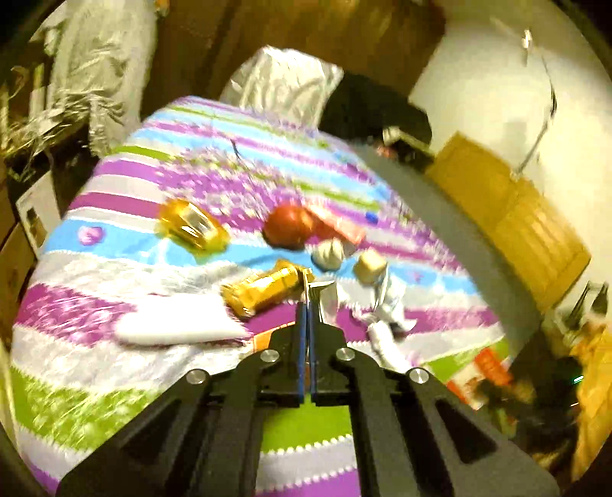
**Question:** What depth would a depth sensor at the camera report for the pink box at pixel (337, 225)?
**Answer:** Approx. 44.3 centimeters.

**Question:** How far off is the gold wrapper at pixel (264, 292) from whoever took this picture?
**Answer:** Approx. 25.3 centimeters.

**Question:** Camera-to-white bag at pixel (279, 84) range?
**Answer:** Approx. 125.4 centimeters.

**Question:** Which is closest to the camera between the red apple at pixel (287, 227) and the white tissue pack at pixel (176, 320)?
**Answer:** The white tissue pack.

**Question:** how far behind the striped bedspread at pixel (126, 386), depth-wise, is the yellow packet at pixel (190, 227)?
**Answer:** Approx. 15.2 centimeters.

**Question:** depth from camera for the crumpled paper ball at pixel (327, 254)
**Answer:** Approx. 37.1 centimeters.

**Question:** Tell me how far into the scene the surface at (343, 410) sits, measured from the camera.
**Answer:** Approx. 20.5 centimeters.

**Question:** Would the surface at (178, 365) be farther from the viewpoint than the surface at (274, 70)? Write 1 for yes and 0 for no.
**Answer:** 0

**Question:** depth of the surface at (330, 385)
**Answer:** Approx. 6.7 centimeters.

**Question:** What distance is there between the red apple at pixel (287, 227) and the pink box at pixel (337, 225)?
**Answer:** Approx. 12.0 centimeters.

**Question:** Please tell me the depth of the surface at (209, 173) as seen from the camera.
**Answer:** Approx. 44.4 centimeters.

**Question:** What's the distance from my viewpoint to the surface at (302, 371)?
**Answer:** Approx. 7.4 centimeters.

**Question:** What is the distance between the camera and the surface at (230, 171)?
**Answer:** Approx. 47.8 centimeters.

